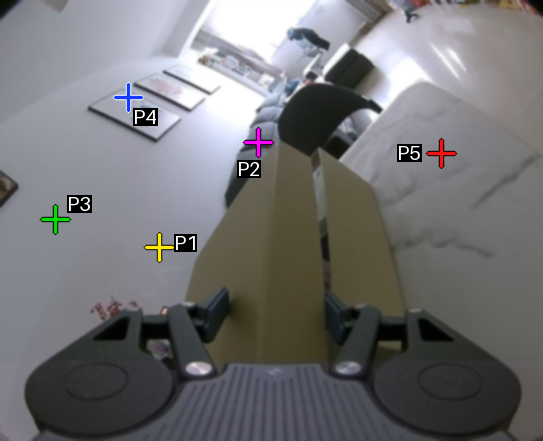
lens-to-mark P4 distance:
1.699 m
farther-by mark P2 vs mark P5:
1.765 m
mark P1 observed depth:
1.189 m
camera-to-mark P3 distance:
0.889 m
